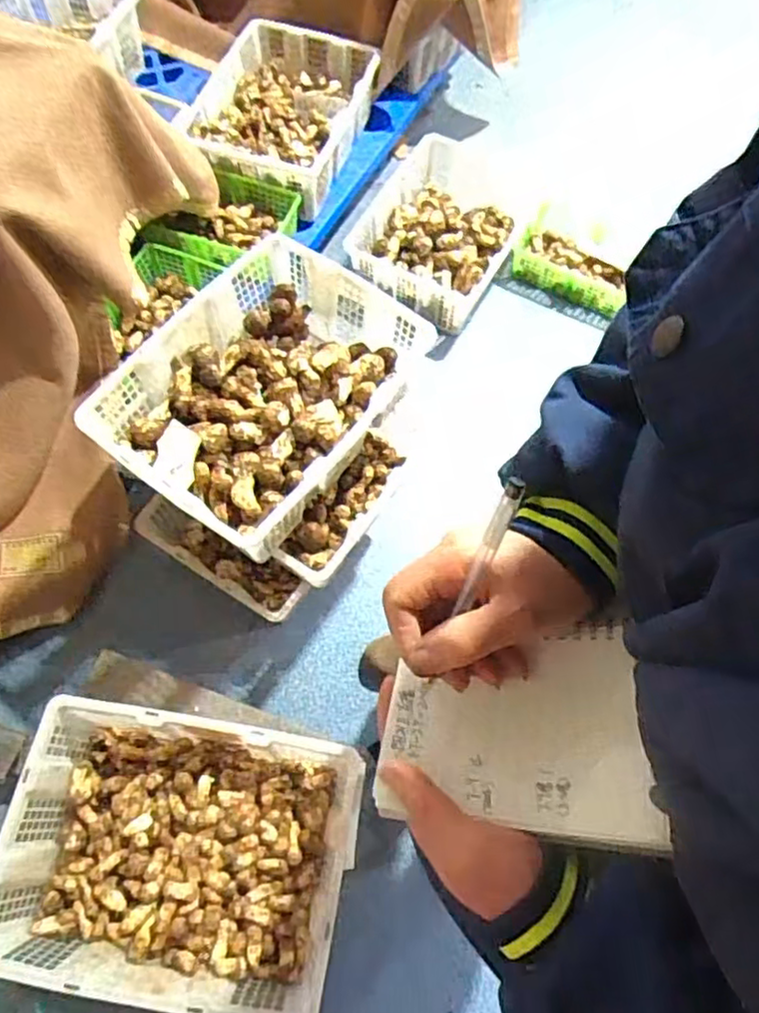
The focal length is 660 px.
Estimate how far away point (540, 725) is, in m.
0.342
